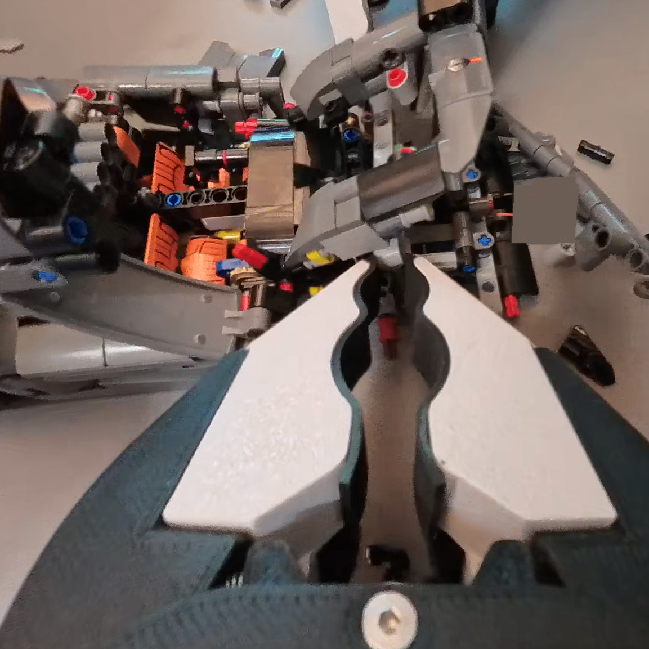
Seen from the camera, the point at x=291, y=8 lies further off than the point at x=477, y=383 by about 7 in.
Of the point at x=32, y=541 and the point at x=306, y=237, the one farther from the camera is the point at x=32, y=541.
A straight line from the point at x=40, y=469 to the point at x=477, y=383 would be 7 in long.
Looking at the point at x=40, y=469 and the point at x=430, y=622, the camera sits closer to the point at x=430, y=622.
